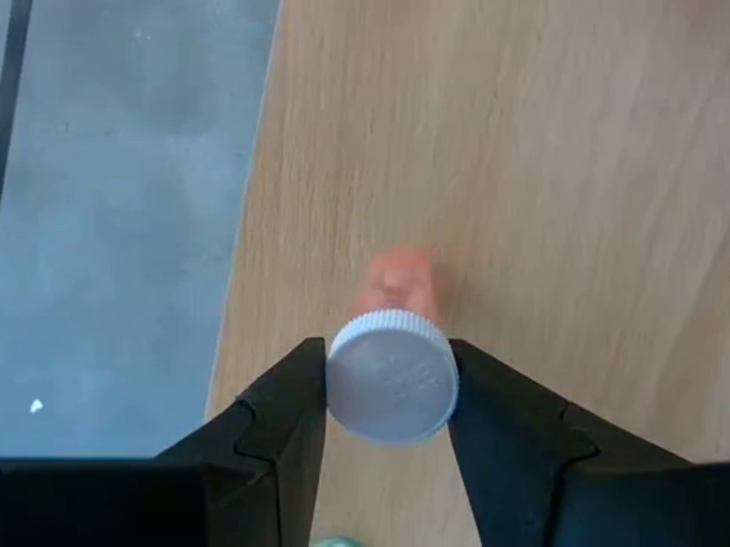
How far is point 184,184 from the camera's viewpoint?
875mm

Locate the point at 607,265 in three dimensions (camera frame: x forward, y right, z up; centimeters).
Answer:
(13.9, 6.7, 0.2)

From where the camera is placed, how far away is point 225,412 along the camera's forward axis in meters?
0.069

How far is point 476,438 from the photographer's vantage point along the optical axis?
0.284 ft

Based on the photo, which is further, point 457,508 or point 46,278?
point 46,278

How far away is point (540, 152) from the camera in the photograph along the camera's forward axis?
0.143 meters

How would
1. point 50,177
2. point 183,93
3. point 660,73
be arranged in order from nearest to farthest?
point 660,73, point 183,93, point 50,177

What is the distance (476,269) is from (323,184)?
0.055m

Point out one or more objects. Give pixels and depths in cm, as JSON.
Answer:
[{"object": "grey floor", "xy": [87, 181], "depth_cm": 91.4}]

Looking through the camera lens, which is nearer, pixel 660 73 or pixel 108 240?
pixel 660 73

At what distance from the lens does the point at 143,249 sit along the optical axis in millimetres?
895

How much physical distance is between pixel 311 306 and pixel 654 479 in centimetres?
12.1

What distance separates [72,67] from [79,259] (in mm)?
365

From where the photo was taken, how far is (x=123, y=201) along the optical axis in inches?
35.40

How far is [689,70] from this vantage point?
134 mm

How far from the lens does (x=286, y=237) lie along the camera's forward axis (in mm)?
161

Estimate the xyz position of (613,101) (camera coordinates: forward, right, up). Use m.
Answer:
(0.139, 0.069, 0.048)

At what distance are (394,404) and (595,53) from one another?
0.377 ft
